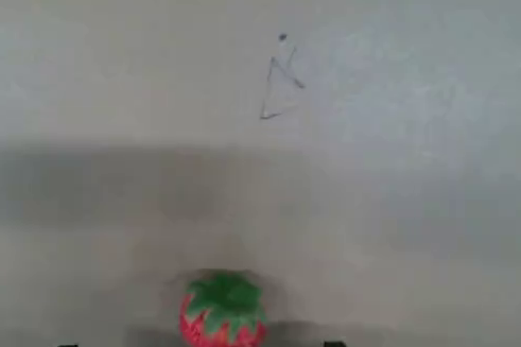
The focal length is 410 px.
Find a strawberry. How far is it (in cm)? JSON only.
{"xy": [221, 312], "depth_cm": 14.7}
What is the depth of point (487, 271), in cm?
15.9
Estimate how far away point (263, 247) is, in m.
0.160
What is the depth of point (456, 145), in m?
0.152
